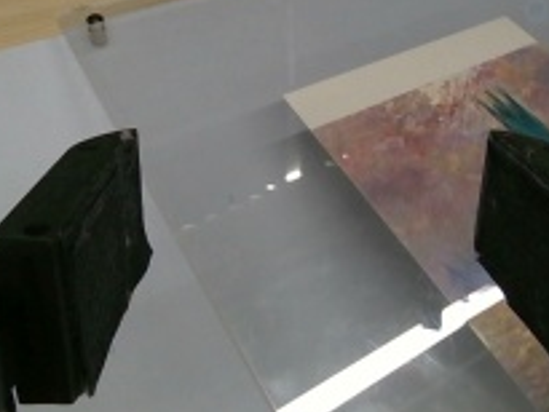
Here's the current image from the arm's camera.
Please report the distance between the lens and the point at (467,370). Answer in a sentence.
From the viewpoint of this photo, the point at (467,370) is 18.9cm away.
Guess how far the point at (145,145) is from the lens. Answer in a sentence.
The point at (145,145) lies at roughly 24.6cm from the camera.
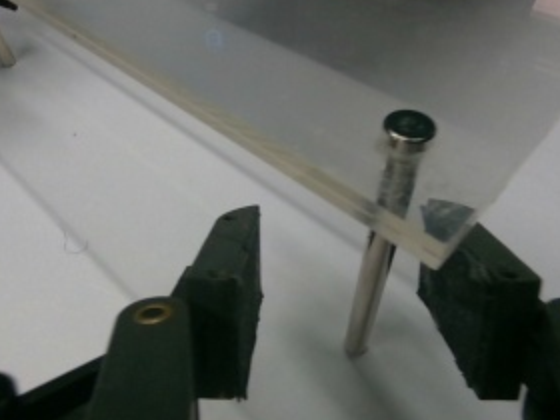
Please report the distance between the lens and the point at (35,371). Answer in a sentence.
From the viewpoint of this photo, the point at (35,371) is 12.5cm away.
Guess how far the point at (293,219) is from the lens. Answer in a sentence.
The point at (293,219) lies at roughly 14.0cm from the camera.
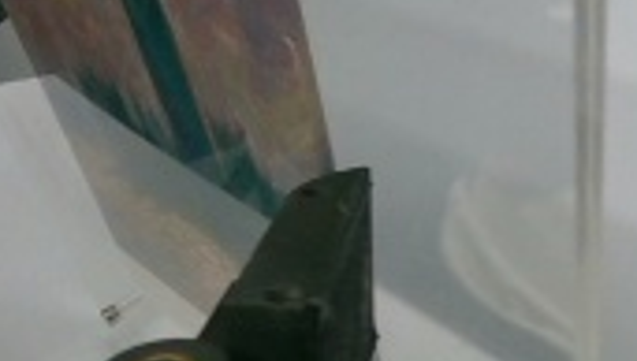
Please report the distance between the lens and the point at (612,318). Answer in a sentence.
From the viewpoint of this photo, the point at (612,318) is 27.3cm away.
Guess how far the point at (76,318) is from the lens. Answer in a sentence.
The point at (76,318) lies at roughly 37.5cm from the camera.
